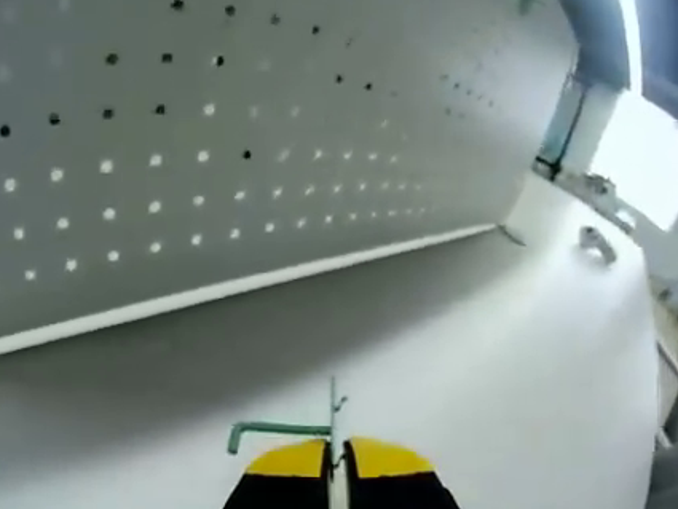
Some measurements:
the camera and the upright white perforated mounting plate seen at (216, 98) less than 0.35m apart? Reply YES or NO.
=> YES
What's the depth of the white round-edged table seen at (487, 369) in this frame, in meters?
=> 0.237m
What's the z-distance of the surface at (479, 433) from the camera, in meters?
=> 0.183m
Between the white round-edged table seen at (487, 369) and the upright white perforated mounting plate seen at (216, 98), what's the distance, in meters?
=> 0.259m
